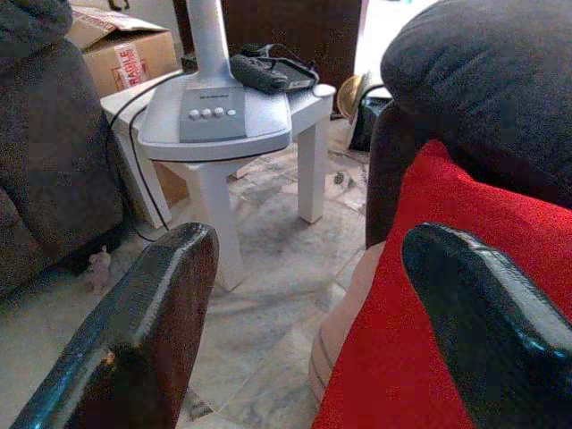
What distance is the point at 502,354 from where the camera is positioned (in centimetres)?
6.2

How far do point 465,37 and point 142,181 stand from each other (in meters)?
0.696

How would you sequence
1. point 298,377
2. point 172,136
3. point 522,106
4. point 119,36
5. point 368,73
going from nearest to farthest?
1. point 522,106
2. point 172,136
3. point 298,377
4. point 119,36
5. point 368,73

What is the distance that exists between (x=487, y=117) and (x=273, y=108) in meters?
0.347

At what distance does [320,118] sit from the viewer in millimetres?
735

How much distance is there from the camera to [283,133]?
21.52 inches

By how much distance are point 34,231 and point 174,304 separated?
791 millimetres

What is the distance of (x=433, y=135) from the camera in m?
0.361

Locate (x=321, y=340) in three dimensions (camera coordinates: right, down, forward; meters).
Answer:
(0.052, 0.204, 0.575)

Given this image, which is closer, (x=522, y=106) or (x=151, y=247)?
(x=151, y=247)

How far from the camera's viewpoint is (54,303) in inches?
31.74

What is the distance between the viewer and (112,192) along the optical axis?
79.4cm

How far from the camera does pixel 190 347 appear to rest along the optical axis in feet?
0.257

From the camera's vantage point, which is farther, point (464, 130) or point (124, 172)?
point (124, 172)

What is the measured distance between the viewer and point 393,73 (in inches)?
13.68

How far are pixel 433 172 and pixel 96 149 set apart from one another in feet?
2.146

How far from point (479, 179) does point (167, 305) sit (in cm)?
33.5

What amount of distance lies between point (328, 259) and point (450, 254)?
789mm

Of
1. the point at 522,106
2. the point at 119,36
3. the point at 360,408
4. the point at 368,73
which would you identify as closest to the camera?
the point at 522,106

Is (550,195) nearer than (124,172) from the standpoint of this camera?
Yes

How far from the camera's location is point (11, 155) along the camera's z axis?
23.52 inches

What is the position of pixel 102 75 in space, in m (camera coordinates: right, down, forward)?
(-0.387, -0.285, 0.750)

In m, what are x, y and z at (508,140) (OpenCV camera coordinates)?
(0.183, -0.060, 0.299)
